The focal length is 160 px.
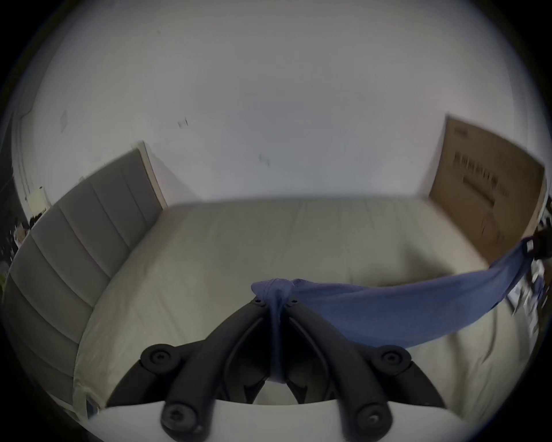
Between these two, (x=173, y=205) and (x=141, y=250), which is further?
(x=173, y=205)

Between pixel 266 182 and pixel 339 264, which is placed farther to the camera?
pixel 266 182

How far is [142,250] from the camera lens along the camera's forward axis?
0.46 m

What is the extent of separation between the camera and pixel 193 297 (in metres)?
0.32

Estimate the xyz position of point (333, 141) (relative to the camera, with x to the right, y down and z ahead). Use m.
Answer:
(0.229, -0.322, 0.577)

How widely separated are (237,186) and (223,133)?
0.25 meters

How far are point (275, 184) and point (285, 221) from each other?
24.9 centimetres

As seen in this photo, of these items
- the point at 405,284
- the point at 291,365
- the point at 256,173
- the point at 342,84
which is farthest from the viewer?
the point at 256,173

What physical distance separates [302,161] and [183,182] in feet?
1.90

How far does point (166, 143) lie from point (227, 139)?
0.32 m

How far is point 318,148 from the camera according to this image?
23.68 inches

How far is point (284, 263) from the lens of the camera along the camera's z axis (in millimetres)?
392

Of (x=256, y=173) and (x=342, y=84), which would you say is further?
(x=256, y=173)

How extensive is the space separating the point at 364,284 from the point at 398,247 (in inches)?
7.15

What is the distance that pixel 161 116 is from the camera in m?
0.51

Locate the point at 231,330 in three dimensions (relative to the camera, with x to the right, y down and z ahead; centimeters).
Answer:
(-2.1, 5.1, 6.4)

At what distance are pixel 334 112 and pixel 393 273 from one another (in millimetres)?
578

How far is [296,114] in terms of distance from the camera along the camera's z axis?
0.53 meters

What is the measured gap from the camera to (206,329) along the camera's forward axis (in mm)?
262

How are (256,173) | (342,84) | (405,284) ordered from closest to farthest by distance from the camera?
(405,284) < (342,84) < (256,173)

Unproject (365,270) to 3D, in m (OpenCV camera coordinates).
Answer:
(0.218, 0.118, 0.349)

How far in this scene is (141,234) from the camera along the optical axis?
53.5 centimetres

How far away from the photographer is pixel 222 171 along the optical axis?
2.240 feet
